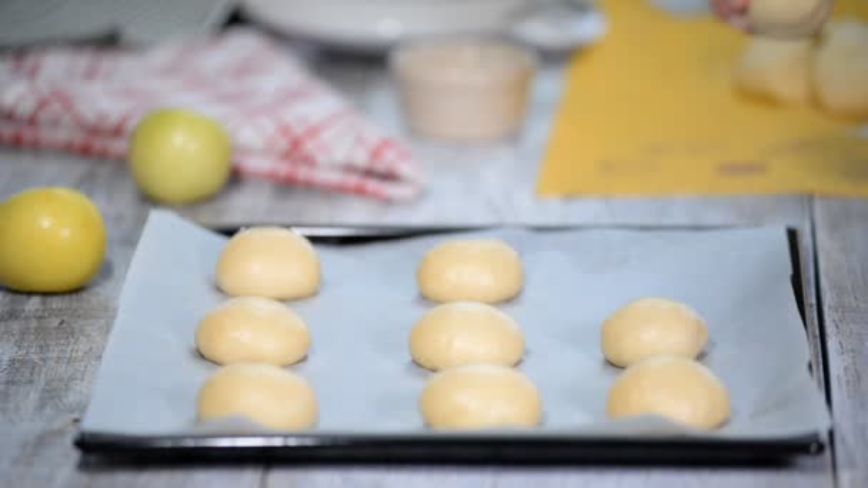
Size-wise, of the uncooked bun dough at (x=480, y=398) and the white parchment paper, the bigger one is the white parchment paper.
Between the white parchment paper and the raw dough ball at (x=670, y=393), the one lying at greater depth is the white parchment paper.
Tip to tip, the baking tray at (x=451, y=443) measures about 39.4 centimeters.
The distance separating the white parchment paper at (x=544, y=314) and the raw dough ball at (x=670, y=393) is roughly 17.2 centimeters.
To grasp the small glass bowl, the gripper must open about 11.2 centimeters.
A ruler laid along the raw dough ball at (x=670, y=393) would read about 6.5 centimeters.
